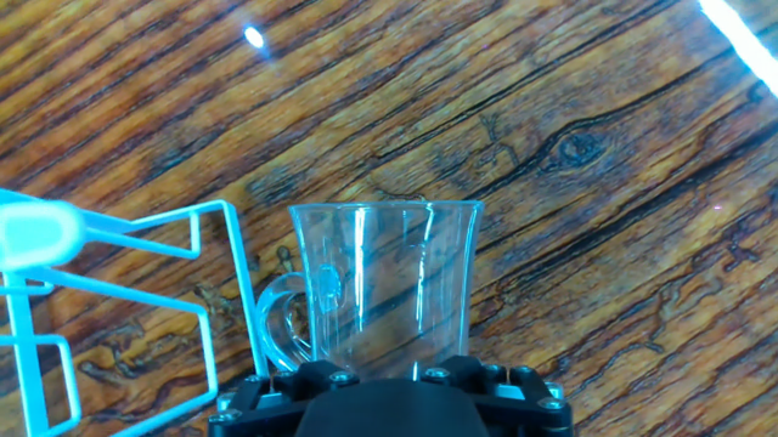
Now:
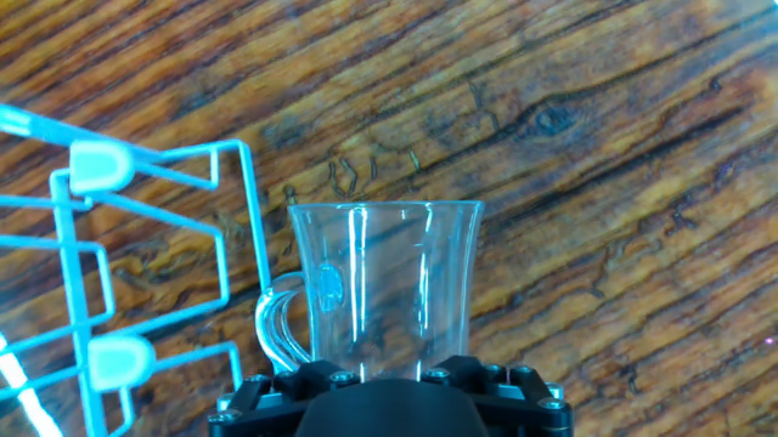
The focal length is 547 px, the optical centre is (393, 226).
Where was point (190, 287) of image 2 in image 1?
[171, 379]
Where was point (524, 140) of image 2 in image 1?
[548, 173]
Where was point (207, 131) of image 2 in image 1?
[185, 193]
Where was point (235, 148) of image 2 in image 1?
[218, 209]
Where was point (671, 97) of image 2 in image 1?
[707, 114]
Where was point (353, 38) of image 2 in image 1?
[344, 76]
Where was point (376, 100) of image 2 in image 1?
[376, 142]
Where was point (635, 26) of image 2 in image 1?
[655, 38]
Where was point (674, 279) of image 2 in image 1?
[742, 323]
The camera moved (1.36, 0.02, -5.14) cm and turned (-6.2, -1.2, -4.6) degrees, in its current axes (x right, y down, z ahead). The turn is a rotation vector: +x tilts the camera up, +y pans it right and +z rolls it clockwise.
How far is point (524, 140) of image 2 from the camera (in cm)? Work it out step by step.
In image 1: (548, 173)
Lens distortion: small
Without the rotation = (548, 173) rotated by (6.2, 1.2, 4.6) degrees = (569, 125)
Parallax in x = 569 - 524 = 45 px
Pixels from centre = 569 - 393 = 176 px
Depth = (focal length · move right - pixels from centre · move ahead) / parallax = (547 · 1.36 - 176 · (-5.14)) / 45 = (743.92 - (-904.64)) / 45 = 1648.56 / 45 = 36.6 cm
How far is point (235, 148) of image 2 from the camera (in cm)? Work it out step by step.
In image 1: (218, 209)
Lens distortion: small
Without the rotation = (218, 209) rotated by (6.2, 1.2, 4.6) degrees = (233, 136)
Parallax in y = 136 - 148 = -12 px
Pixels from centre = 136 - 226 = -90 px
Depth = (focal length · move down - pixels from centre · move ahead) / parallax = (547 · 0.02 - (-90) · (-5.14)) / (-12) = (10.94 - 462.6) / (-12) = -451.66 / (-12) = 37.6 cm
